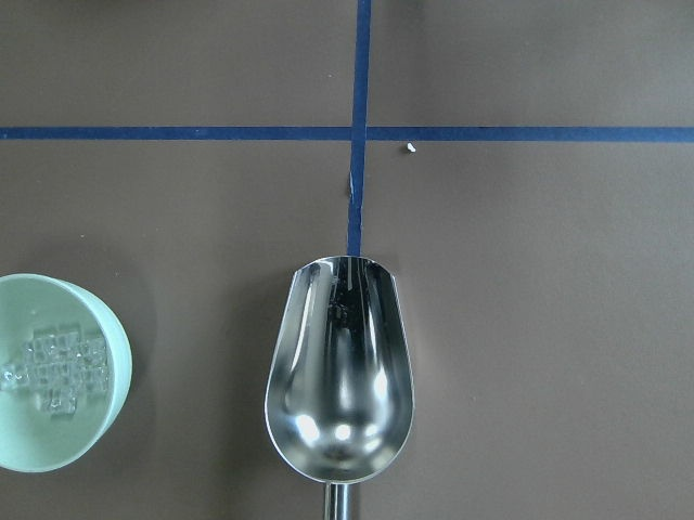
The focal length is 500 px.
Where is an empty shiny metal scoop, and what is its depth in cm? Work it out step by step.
Pixel: (338, 369)
Edges: (267, 387), (411, 387)
Size in the image = 411 − 267 = 144 px
Actual size ≈ 9.6 cm
Distance from the camera = focal length × actual size / size in the image = 500 × 9.6 / 144 = 33.3 cm
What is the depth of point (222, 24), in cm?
37.6
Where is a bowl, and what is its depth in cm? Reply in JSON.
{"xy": [54, 391], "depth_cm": 38.2}
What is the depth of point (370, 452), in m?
0.322
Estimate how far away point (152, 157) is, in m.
0.385
